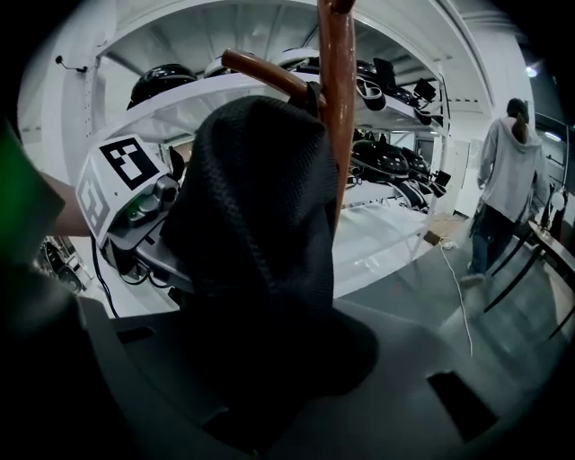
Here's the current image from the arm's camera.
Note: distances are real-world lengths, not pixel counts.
### What's the distance between the spot at (391,135) and the spot at (331,113)?
65.7 inches

### In three-dimensional space, how far apart are the spot at (375,269) and the spot at (347,156)?
I'd say 47.1 inches.

### Report the depth value at the spot at (347,156).
Roughly 4.6 inches.

### Would the spot at (375,269) be more than 20 inches from the camera in this shot? Return a boolean.
True

### Say the depth of the spot at (331,113).
Roughly 3.7 inches.

